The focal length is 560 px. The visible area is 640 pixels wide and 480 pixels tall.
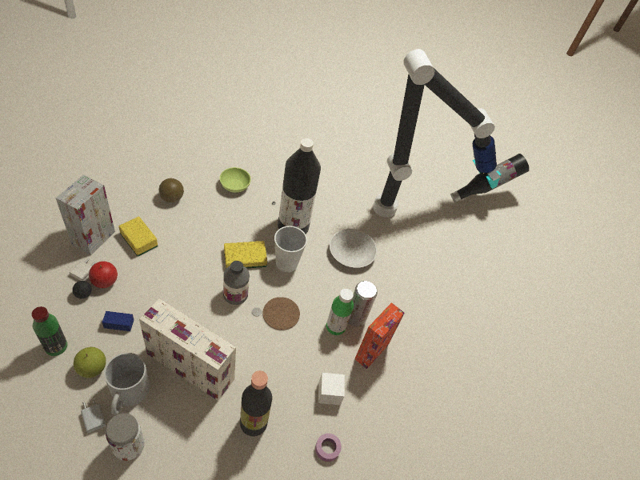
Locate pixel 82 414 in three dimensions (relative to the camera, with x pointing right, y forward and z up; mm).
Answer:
(-489, 1154, -360)

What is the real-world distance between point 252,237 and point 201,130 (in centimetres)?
44.4

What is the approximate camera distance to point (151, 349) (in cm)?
122.9

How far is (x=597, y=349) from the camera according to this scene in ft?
4.755

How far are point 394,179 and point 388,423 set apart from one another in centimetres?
63.6

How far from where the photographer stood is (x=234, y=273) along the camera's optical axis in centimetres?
129.8

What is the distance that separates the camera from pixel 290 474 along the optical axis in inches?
45.43

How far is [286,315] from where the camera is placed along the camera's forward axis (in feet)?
4.514

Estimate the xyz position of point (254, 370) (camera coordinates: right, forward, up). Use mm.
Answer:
(-151, 1282, -298)

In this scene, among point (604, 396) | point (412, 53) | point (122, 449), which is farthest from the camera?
point (604, 396)

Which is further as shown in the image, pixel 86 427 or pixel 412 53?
pixel 412 53

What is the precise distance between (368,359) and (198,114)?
97.0 centimetres

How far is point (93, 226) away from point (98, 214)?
3.0cm

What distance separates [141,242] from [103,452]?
506mm

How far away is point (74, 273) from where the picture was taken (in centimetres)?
135.2

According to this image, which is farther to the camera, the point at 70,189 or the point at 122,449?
the point at 70,189

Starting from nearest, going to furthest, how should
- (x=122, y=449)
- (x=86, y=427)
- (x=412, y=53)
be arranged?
(x=122, y=449) → (x=86, y=427) → (x=412, y=53)

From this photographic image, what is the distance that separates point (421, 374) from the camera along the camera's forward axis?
4.381 ft

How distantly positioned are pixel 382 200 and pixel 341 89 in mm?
564

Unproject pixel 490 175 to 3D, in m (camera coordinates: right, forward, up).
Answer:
(0.481, 1.578, 0.182)

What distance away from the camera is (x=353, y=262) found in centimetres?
150.5

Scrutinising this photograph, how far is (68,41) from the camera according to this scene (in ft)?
6.277
